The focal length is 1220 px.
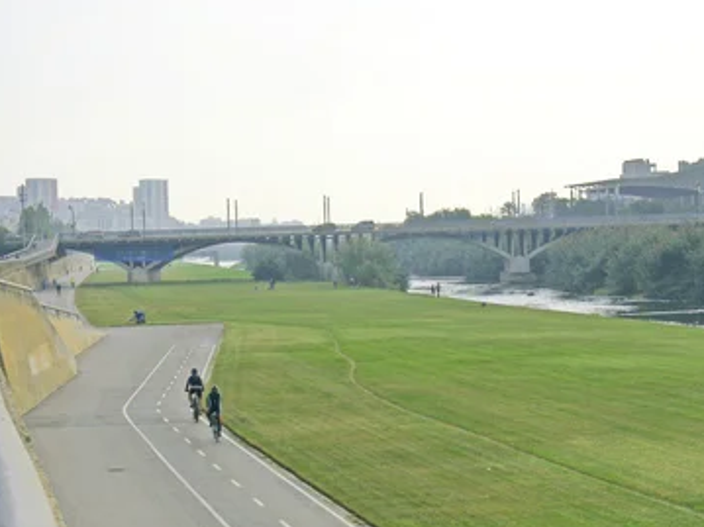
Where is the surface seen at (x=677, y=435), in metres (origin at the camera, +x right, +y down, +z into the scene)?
(9.99, 5.30, 37.54)

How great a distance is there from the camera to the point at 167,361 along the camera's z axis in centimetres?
6411

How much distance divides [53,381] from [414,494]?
86.8ft

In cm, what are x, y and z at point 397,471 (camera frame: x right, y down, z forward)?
(121, 555, 3285)

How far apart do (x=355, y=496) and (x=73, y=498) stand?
6.82 meters

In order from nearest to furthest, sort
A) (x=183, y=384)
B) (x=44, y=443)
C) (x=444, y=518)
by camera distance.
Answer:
(x=444, y=518) → (x=44, y=443) → (x=183, y=384)

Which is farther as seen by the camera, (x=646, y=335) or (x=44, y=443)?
(x=646, y=335)

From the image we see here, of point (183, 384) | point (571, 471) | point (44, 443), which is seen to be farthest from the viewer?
point (183, 384)

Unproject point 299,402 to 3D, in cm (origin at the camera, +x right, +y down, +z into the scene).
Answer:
(-204, 537, 4752)

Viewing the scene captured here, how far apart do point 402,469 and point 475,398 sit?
577 inches

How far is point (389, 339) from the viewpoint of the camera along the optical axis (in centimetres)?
7727

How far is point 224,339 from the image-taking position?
3069 inches

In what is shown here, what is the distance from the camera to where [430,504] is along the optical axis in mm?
28597

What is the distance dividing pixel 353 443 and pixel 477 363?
959 inches

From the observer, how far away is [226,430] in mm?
41166

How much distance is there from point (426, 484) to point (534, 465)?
3.76m

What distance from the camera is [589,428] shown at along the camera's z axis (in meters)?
39.4

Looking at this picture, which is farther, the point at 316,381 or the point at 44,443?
the point at 316,381

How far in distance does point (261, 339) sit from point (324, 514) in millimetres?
50208

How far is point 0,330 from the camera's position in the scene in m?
41.7

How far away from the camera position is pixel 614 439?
37.0 m

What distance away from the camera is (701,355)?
2455 inches

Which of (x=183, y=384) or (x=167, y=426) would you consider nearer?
(x=167, y=426)
